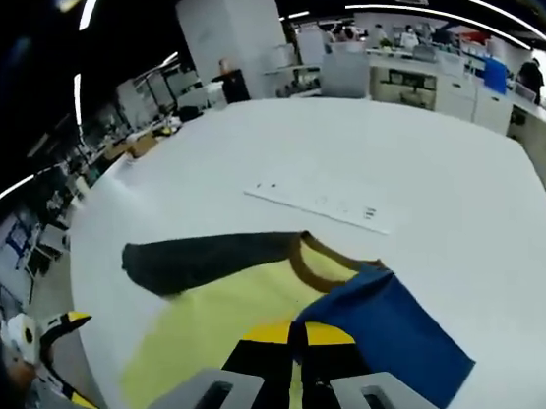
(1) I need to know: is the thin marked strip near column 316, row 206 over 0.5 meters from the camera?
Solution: No.
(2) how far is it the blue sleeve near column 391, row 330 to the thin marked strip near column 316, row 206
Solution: Going straight from the blue sleeve near column 391, row 330 to the thin marked strip near column 316, row 206 covers 0.232 meters.
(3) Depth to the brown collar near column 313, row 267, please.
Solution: Looking through the camera, the brown collar near column 313, row 267 is about 0.269 meters away.
